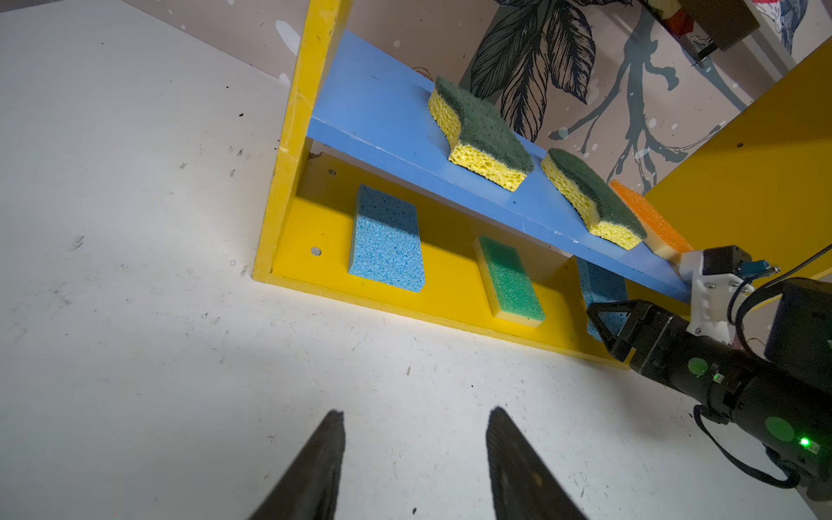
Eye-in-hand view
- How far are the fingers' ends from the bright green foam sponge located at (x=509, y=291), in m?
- 0.280m
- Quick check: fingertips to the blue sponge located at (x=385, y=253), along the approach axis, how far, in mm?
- 200mm
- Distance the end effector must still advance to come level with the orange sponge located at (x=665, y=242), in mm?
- 231mm
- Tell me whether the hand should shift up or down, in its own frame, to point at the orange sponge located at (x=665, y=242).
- down
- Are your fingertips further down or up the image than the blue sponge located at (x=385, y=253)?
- down
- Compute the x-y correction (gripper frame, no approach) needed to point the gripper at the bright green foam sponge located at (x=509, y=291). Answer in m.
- right 0.118m, then down 0.107m
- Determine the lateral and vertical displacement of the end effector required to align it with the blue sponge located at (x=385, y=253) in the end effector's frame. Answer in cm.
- left 2.5cm, then down 4.4cm
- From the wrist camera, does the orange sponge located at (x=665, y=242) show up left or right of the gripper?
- right
